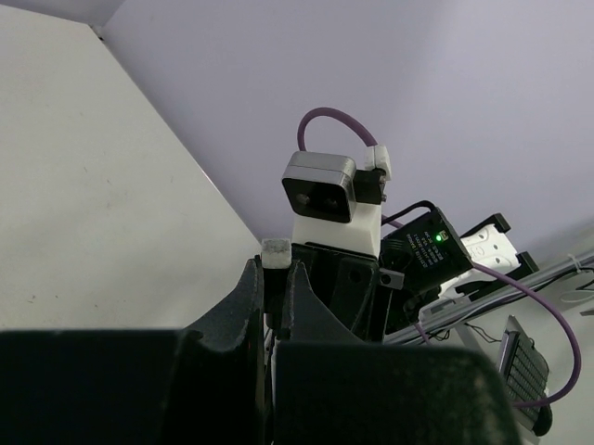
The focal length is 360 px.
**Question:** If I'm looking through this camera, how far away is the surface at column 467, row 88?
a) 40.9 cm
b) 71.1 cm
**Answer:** b

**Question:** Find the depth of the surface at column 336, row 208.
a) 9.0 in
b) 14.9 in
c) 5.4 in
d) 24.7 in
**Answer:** a

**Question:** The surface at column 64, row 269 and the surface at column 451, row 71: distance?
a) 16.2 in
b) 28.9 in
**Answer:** b

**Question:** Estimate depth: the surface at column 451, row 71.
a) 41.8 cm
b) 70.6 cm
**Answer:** b

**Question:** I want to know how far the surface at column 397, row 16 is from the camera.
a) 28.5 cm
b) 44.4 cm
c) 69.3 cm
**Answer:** c

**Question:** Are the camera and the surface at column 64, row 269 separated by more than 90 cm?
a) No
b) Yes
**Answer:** a

